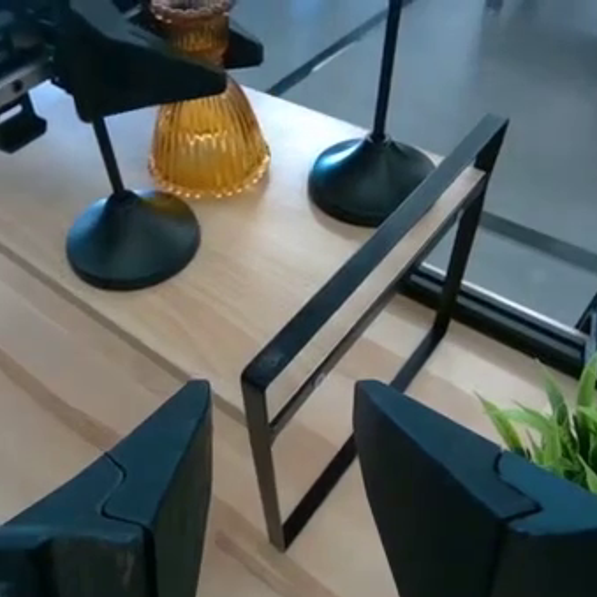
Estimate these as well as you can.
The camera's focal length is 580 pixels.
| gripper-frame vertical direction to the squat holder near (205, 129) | Up |
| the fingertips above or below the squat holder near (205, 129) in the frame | Below |
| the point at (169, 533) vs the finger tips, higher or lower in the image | Lower |
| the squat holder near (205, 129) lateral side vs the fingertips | Left |
